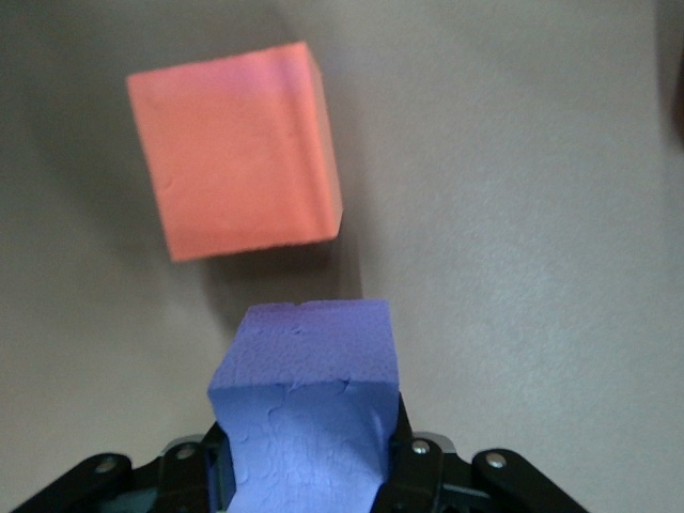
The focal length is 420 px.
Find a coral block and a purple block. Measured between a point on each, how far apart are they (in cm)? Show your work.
Coral block: at (235, 150), depth ≈ 13.3 cm
Purple block: at (306, 373), depth ≈ 11.6 cm
Difference across the image ≈ 7.1 cm
Depth difference = 13.3 - 11.6 = 1.7 cm
Distance = √(difference across the image² + depth difference²) = √(7.1² + 1.7²) = 7.3 cm
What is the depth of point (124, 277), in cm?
20.7
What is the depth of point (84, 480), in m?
0.101
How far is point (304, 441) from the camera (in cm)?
11.6
